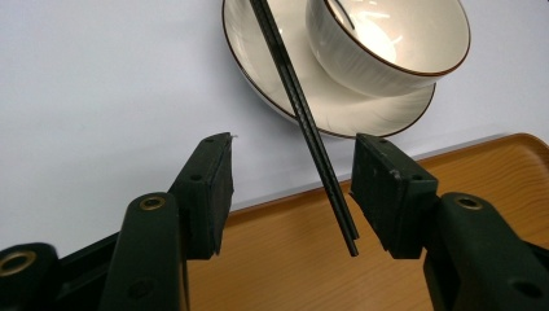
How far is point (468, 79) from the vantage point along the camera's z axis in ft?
0.940

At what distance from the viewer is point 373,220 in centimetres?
9.4

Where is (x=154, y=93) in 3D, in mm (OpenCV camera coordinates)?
(-77, -40, 181)

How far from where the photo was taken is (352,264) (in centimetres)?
18.0

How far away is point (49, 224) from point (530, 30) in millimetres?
529

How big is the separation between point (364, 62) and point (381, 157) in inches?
3.84

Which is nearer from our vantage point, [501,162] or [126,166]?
[126,166]

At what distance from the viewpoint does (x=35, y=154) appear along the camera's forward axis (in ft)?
0.491

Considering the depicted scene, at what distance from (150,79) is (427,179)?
6.81 inches

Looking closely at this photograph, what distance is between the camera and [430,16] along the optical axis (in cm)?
20.9

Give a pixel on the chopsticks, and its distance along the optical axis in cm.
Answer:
(304, 122), 15.7 cm

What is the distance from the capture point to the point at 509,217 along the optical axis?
0.235 m

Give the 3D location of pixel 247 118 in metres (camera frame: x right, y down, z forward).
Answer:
(-0.018, -0.026, 0.197)

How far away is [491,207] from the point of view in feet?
0.229

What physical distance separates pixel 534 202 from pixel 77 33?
38.6 centimetres

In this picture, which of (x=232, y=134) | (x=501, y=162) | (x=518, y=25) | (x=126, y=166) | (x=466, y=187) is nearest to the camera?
(x=126, y=166)

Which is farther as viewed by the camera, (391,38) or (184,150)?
(391,38)

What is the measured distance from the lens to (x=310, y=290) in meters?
0.167
